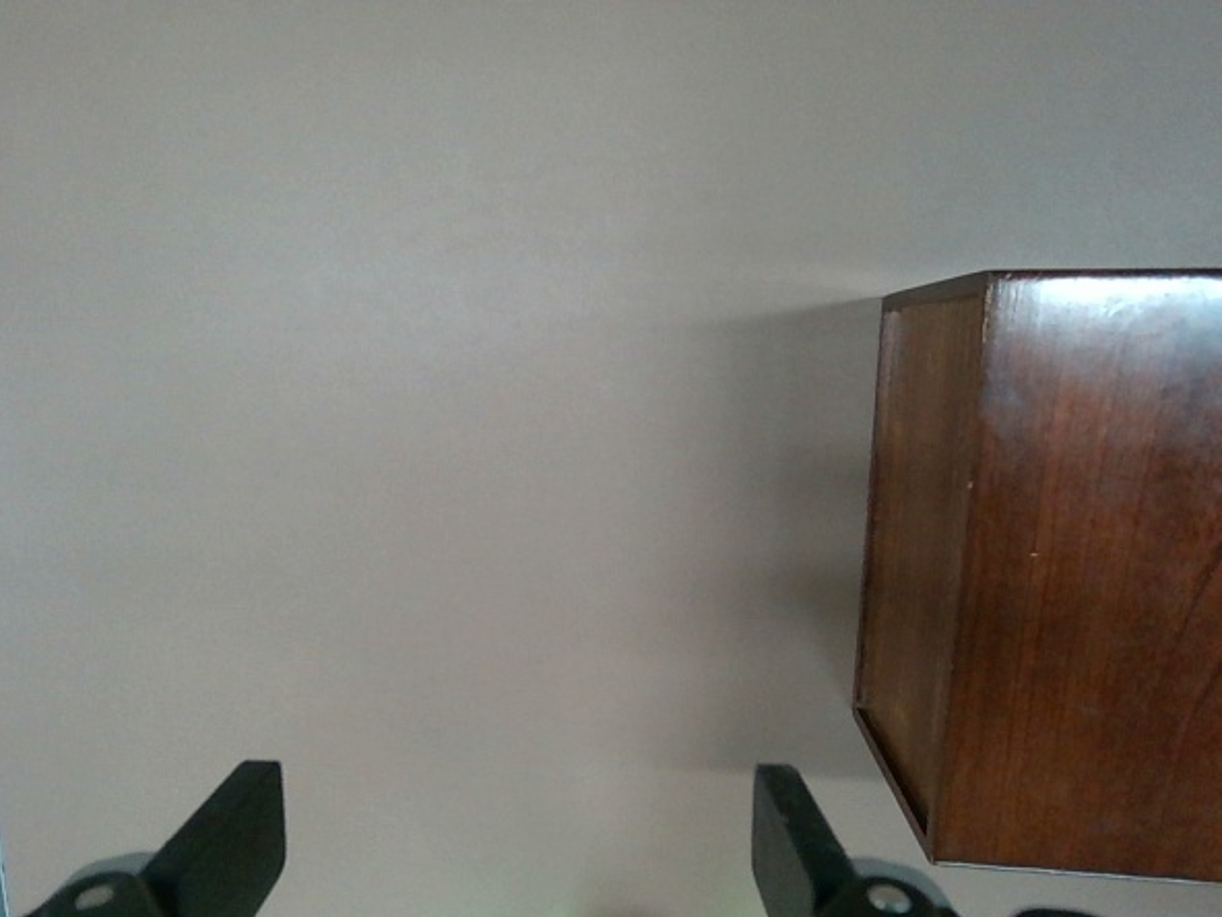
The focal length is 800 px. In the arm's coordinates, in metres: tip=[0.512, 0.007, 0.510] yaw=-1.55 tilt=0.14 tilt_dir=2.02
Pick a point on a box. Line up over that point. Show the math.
Box: at (1055, 581)
Going straight down, the gripper lands at: (633, 488)
Offset right in the image ~ 0.242 m
Offset up in the image ~ -0.026 m
Image right, in the arm's axes = (cos(yaw), sin(yaw)) = (cos(-1.55), sin(-1.55)) = (0.021, -1.000)
Image up, in the arm's axes = (-sin(yaw), cos(yaw)) = (1.000, 0.021)
Move = offset right * image right + offset up * image up = 0.242 * (0.021, -1.000) + (-0.026) * (1.000, 0.021) = (-0.021, -0.243) m
Target = tip + move = (0.512, 0.007) + (-0.021, -0.243) = (0.491, -0.236) m
Distance to move = sqrt((-0.021)**2 + (-0.243)**2) = 0.244 m
Lined up before moving (within 0.02 m)? 0.244 >= 0.02, so no
